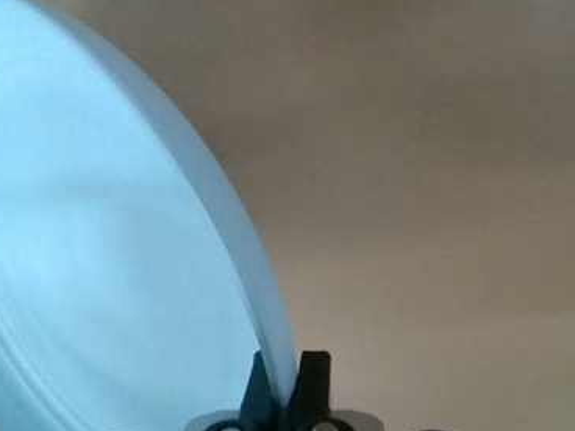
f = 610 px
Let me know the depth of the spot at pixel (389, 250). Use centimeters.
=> 44.6
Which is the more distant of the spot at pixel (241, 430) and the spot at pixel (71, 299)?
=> spot at pixel (71, 299)
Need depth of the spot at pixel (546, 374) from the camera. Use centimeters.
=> 48.0
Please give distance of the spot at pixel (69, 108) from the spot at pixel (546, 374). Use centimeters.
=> 43.1
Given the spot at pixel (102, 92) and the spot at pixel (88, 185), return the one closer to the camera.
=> spot at pixel (102, 92)
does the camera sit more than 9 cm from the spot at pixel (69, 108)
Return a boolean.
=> true
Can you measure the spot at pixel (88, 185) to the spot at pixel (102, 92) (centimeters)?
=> 4.4
